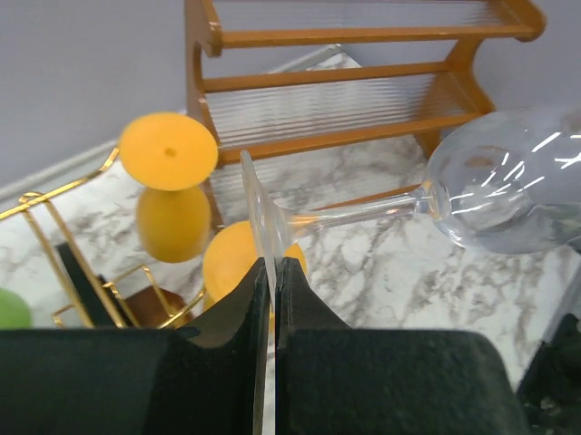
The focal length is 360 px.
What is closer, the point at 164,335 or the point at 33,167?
the point at 164,335

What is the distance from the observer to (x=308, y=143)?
1.588ft

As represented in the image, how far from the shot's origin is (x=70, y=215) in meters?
0.522

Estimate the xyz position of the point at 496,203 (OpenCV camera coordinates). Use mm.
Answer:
(81, -8, 142)

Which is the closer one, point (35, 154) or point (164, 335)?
point (164, 335)

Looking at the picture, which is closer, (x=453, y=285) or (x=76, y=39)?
(x=76, y=39)

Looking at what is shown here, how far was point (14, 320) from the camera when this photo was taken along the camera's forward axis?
324 millimetres

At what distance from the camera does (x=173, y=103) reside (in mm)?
649

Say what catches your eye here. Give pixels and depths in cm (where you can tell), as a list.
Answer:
- thin foot disc [257,204]
- bowl [508,186]: 14.0 cm

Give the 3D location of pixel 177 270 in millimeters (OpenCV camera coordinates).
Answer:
(-171, 71, 521)

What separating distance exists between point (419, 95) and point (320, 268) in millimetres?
410

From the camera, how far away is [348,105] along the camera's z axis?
77.3 cm

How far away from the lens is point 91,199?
0.541m

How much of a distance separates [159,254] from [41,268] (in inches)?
8.50

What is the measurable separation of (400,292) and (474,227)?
0.468 metres

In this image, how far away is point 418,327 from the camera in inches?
22.40

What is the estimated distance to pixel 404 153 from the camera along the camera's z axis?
748 mm

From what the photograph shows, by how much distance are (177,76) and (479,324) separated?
666 mm
